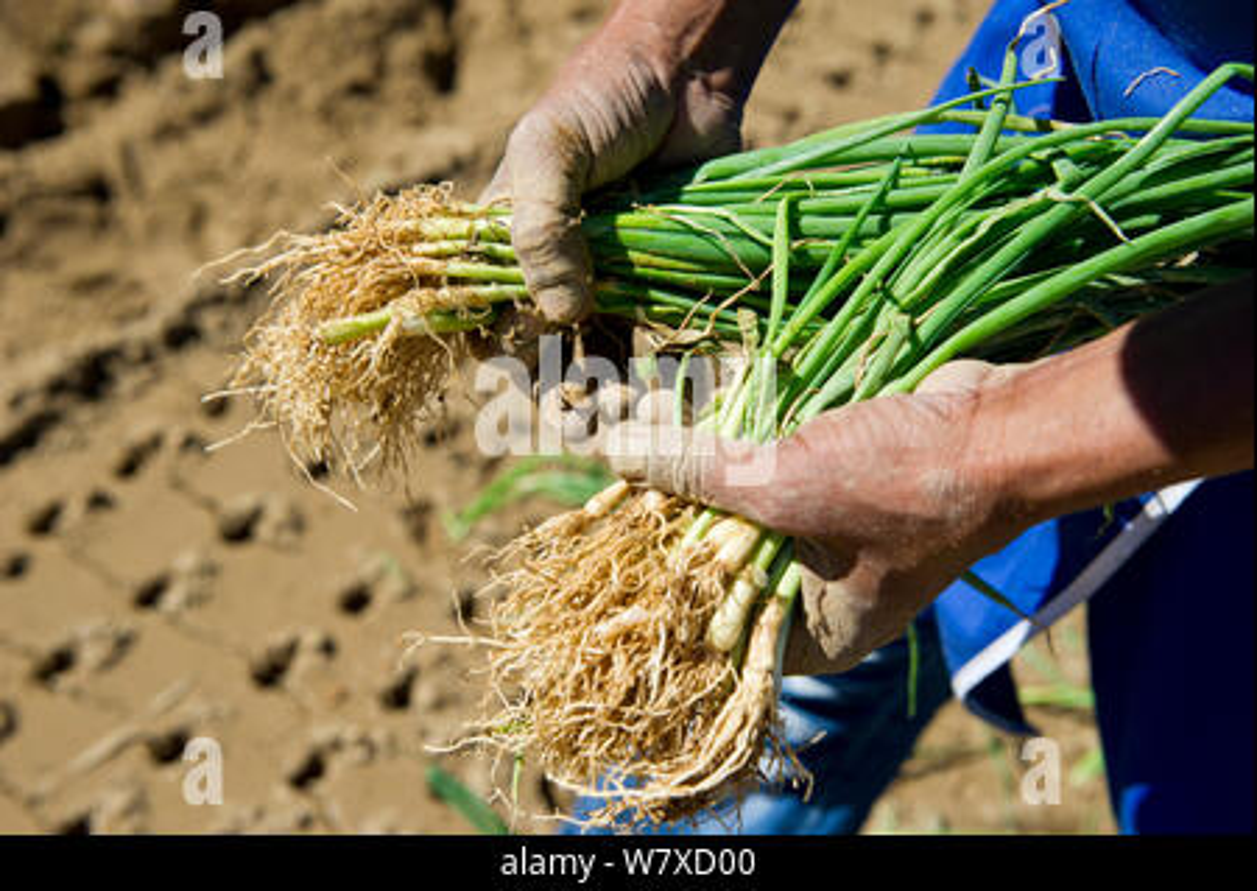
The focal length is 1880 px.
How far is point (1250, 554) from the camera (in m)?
0.73
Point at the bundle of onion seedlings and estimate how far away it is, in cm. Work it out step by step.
Location: (646, 261)
Edge pixels: (244, 361), (1224, 127)
Size in the image = √((1224 - 244)² + (361 - 127)²) = 1008 px
Physical size ≈ 37.7 cm
Depth = focal length · physical size / size in the image = 1880 · 37.7 / 1008 = 70.3 cm
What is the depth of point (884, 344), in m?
0.63
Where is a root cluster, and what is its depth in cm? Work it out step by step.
Location: (629, 666)
Edge pixels: (551, 520), (705, 808)
Size in the image = √((705 - 551)² + (808 - 520)²) = 327 px
Physical size ≈ 11.3 cm
Depth = focal length · physical size / size in the image = 1880 · 11.3 / 327 = 65.0 cm
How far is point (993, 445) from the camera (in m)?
0.58
